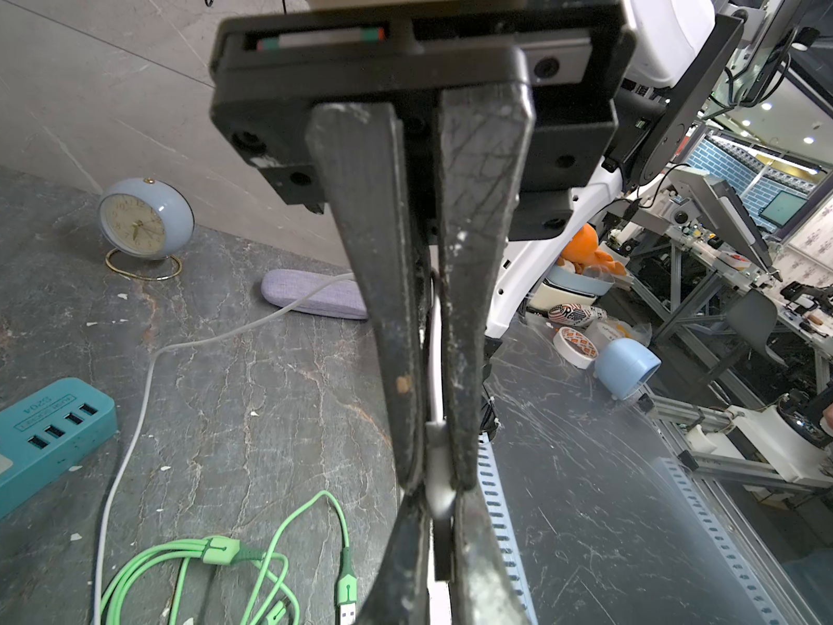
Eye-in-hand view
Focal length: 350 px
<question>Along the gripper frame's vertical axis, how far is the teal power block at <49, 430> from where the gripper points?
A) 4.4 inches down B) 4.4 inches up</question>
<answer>A) 4.4 inches down</answer>
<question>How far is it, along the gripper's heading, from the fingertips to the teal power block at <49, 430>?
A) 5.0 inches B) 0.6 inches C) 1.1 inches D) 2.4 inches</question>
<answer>A) 5.0 inches</answer>
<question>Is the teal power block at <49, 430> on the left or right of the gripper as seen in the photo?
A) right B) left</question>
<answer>B) left</answer>
